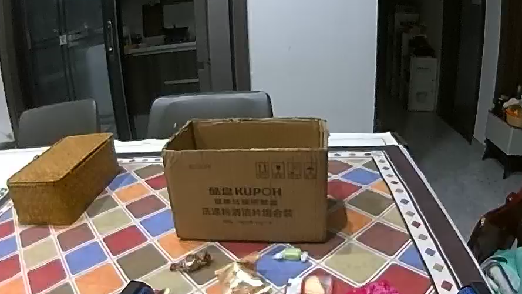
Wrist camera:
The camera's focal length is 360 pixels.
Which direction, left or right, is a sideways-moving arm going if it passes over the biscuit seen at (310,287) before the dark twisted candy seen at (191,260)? Left
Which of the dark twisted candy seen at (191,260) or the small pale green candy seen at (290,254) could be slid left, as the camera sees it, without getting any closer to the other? The dark twisted candy
